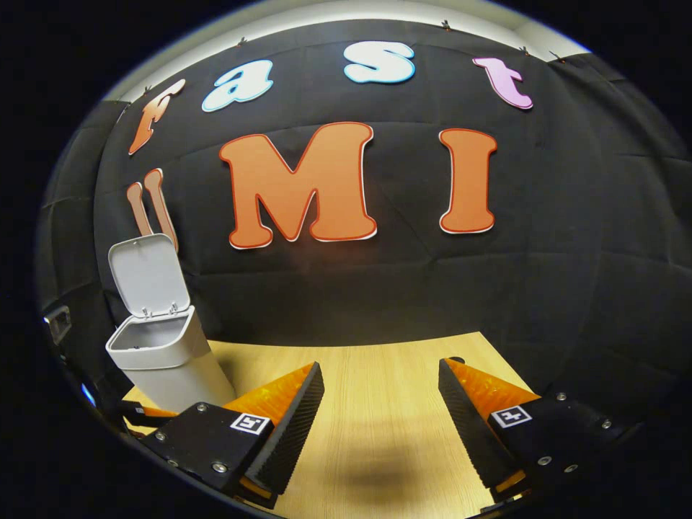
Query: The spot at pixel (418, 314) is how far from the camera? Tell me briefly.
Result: Looking through the camera, the spot at pixel (418, 314) is about 623 mm away.
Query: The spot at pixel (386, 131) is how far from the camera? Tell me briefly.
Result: Looking through the camera, the spot at pixel (386, 131) is about 438 mm away.
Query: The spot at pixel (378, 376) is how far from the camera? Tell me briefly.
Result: Looking through the camera, the spot at pixel (378, 376) is about 539 mm away.
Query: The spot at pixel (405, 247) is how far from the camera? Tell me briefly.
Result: Looking through the camera, the spot at pixel (405, 247) is about 542 mm away.
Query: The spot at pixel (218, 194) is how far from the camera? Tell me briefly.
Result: Looking through the camera, the spot at pixel (218, 194) is about 497 mm away.
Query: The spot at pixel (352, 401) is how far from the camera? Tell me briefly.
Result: Looking through the camera, the spot at pixel (352, 401) is about 459 mm away.
